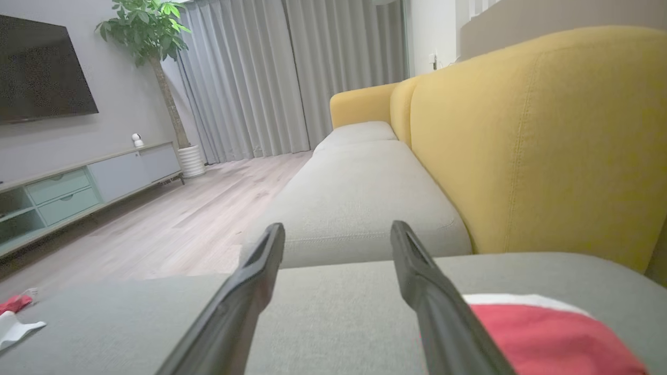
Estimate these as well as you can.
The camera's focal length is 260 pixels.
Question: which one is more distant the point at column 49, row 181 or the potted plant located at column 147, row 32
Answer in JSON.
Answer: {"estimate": "potted plant located at column 147, row 32"}

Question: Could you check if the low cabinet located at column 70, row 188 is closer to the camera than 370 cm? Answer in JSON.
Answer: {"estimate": true}

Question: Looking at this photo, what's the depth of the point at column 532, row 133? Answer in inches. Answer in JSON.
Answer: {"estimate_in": 16.9}

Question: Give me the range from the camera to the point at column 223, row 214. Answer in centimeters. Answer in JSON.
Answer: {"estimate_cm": 189.7}

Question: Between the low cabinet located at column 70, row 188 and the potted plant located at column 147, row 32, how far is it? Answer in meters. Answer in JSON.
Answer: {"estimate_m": 1.918}

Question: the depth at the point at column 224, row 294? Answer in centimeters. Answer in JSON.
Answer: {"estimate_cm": 7.3}

